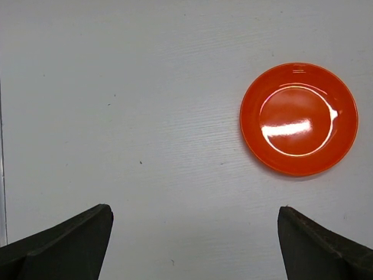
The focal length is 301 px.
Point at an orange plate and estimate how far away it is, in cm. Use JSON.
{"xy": [299, 118], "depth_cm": 39.7}
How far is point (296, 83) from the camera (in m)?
0.402
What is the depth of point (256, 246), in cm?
38.4
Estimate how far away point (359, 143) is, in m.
0.393
